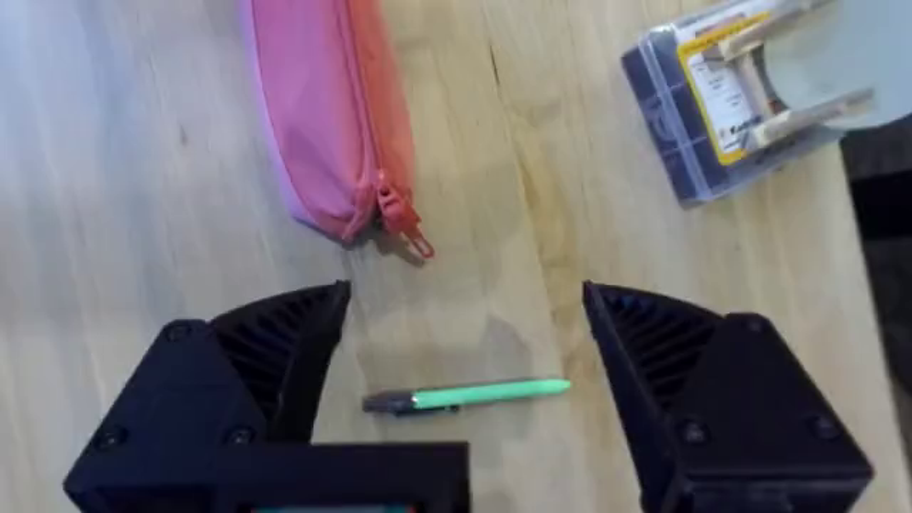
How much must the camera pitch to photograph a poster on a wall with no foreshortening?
74 deg
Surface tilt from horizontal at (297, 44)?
61 deg
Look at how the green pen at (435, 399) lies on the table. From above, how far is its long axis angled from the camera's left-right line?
2 deg
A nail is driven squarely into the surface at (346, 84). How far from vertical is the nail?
10 deg
